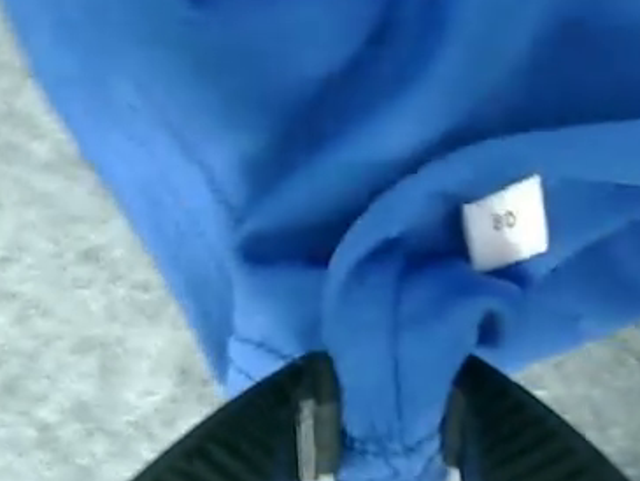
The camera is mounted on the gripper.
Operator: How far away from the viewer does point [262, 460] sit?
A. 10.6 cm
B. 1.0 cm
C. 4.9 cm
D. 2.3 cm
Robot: A. 10.6 cm
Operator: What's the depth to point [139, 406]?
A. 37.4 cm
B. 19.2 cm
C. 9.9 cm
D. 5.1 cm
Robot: B. 19.2 cm
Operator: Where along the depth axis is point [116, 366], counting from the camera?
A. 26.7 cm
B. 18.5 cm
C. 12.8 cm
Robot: B. 18.5 cm
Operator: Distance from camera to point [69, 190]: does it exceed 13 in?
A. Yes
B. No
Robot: B. No
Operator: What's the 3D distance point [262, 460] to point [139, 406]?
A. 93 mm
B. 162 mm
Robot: A. 93 mm
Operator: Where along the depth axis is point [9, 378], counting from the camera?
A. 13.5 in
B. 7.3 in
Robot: B. 7.3 in
